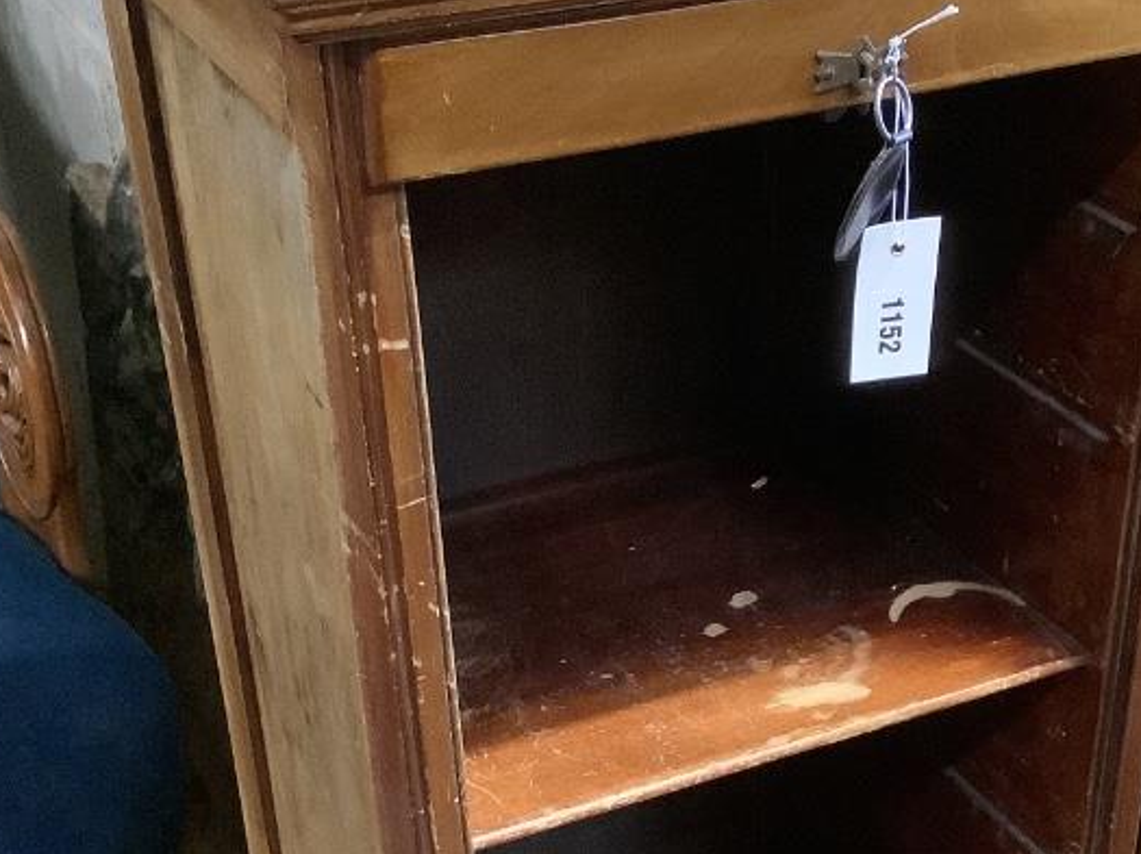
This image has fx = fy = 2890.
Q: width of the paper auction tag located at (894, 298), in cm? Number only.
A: 3.6
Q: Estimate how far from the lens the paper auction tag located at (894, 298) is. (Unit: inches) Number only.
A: 50.9
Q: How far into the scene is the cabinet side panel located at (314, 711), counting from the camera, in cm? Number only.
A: 140.5
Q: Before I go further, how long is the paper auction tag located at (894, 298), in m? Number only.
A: 0.073
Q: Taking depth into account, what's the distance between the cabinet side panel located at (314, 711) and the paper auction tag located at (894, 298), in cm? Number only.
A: 35.0
